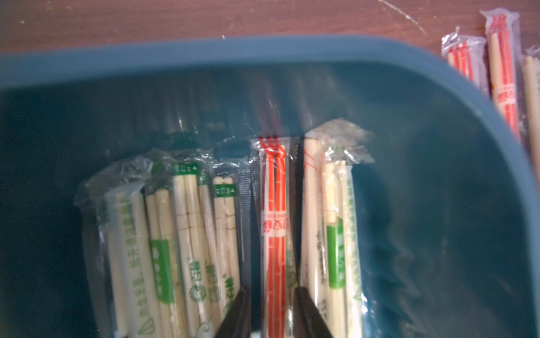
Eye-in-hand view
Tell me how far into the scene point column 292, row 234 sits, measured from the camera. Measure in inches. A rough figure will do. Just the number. 3
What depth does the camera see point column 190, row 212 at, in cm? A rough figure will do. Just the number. 8
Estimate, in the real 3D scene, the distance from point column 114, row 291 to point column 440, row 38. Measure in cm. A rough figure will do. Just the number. 21
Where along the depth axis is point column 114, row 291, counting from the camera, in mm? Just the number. 75
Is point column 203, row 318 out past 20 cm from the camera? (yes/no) No
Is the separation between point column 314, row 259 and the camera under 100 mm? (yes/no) Yes
